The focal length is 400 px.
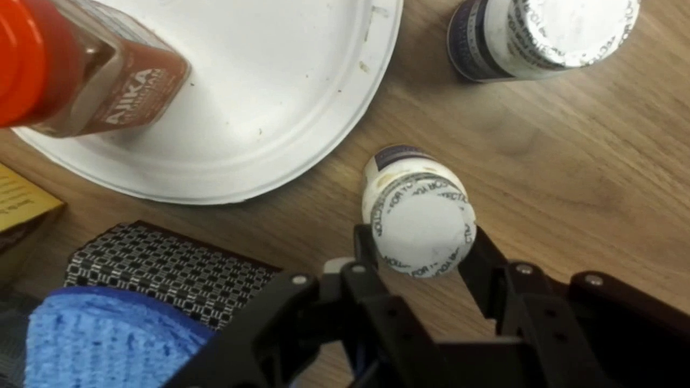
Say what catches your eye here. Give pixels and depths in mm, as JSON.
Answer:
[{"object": "blue sponge", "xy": [113, 339], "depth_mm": 160}, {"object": "white pill bottle", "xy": [415, 172], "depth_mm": 152}]

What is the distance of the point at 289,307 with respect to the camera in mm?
105

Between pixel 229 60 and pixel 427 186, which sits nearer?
pixel 427 186

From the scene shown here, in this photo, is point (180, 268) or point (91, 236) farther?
point (91, 236)

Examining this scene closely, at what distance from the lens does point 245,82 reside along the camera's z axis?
0.698 ft

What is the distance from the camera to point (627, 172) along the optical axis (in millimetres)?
236

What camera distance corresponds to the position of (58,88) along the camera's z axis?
117 millimetres

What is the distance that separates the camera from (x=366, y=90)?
0.645 ft

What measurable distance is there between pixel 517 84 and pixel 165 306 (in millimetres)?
212

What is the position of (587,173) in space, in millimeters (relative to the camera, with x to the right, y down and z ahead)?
(143, -14, 235)

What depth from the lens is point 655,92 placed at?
224mm

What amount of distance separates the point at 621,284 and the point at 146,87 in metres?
0.190

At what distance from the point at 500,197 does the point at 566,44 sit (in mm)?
116

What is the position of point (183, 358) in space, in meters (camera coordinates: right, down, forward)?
(-0.068, 0.068, 0.165)

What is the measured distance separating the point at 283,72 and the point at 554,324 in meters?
0.174

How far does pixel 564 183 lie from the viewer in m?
0.236

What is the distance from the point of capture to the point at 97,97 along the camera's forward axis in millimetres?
140

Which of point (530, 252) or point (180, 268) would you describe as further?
point (530, 252)
